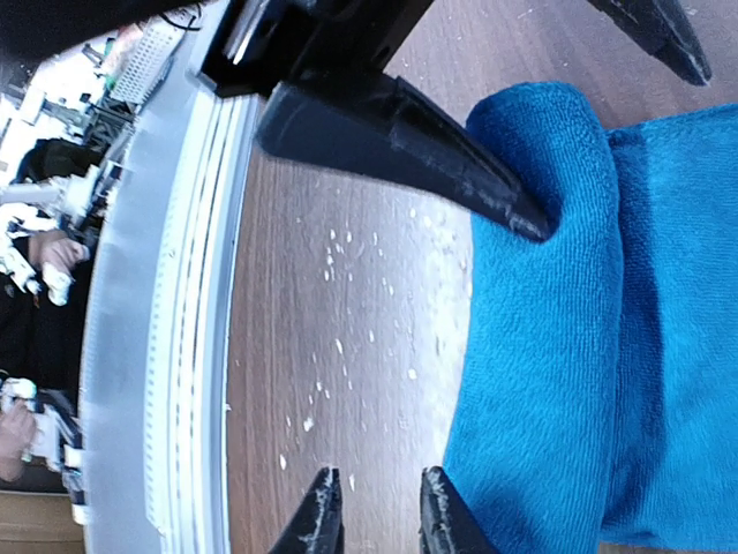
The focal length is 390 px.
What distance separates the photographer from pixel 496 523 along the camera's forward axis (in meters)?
0.082

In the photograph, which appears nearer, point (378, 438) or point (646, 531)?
point (646, 531)

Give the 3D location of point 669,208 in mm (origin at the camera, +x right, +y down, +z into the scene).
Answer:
(94, -21, 99)

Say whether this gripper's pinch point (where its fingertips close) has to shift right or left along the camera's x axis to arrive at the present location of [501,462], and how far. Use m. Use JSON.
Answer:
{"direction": "right", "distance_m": 0.030}

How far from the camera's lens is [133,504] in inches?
13.57

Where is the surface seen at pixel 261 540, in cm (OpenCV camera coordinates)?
(-7.2, 16.9, 20.2)

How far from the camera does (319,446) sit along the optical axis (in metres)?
0.189

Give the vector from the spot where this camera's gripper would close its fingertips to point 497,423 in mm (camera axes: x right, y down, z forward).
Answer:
(30, -17, 0)

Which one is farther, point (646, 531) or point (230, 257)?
point (230, 257)

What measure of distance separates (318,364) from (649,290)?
0.520 ft

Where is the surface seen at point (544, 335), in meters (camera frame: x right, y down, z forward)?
(0.042, 0.015, 0.090)

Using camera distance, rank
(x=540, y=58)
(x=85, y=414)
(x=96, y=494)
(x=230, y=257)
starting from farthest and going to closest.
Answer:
(x=85, y=414) → (x=96, y=494) → (x=230, y=257) → (x=540, y=58)

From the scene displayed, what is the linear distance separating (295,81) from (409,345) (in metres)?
0.121

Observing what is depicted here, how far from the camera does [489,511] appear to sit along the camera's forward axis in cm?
8.5

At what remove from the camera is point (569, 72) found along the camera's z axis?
0.144 m

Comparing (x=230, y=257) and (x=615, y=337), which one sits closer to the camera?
(x=615, y=337)

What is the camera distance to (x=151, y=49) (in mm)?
663

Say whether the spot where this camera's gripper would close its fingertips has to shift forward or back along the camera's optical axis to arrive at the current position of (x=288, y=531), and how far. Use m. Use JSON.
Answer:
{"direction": "back", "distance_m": 0.030}

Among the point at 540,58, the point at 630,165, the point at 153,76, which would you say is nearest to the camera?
the point at 630,165

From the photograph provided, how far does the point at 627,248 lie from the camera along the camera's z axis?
10.8 cm

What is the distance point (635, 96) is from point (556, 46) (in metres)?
0.049

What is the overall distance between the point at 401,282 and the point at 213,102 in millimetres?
367

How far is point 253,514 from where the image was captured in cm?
21.1

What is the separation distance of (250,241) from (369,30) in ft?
0.645

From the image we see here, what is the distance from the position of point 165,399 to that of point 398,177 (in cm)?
32.6

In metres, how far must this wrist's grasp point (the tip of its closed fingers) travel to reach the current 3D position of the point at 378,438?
0.078

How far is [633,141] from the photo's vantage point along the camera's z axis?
0.364ft
